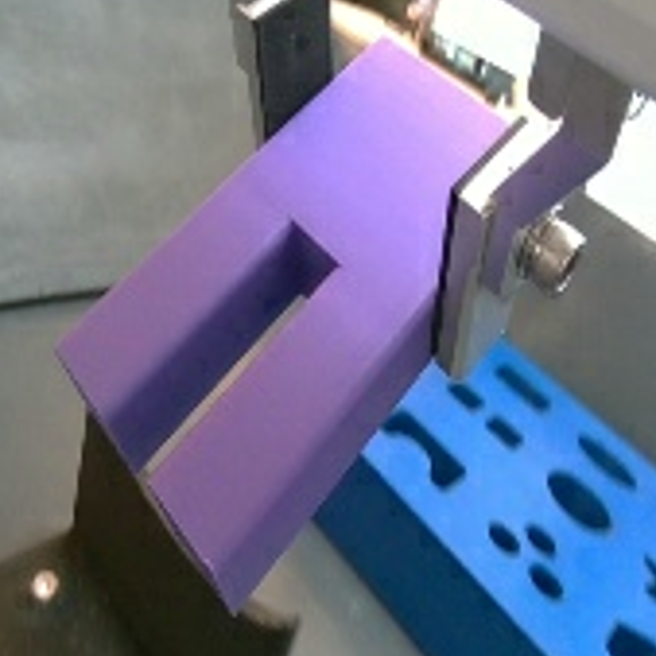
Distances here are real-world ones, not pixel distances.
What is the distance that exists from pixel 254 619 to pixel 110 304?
0.112 meters

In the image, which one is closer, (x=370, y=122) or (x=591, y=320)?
(x=370, y=122)

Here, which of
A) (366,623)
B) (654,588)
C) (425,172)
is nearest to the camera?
(425,172)

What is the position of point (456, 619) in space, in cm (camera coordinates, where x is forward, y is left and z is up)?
(29.3, -6.4, -10.8)

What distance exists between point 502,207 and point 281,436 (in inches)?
1.96

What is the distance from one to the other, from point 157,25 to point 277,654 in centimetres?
43.3

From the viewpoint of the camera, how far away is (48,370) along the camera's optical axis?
36.0 centimetres

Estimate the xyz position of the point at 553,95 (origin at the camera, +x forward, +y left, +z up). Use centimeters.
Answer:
(10.3, -3.8, 3.0)

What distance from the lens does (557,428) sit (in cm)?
42.5

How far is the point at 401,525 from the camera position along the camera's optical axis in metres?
0.310

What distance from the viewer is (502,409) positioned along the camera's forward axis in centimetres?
41.7

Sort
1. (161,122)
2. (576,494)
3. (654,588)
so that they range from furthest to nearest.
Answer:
(161,122)
(576,494)
(654,588)

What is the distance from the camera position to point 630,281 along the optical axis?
525 mm

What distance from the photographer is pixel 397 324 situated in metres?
0.119

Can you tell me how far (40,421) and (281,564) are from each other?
0.470 feet

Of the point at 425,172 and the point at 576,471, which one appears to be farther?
the point at 576,471

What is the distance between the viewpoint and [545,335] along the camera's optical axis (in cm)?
56.5

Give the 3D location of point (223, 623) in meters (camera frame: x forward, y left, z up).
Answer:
(0.214, 0.037, -0.079)

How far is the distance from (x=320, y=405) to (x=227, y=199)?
4.6cm

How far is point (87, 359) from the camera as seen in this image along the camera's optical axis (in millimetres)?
122

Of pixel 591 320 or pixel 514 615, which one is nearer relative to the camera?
pixel 514 615

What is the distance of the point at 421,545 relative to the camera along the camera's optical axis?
303 mm

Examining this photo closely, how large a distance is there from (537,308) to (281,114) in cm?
46.7
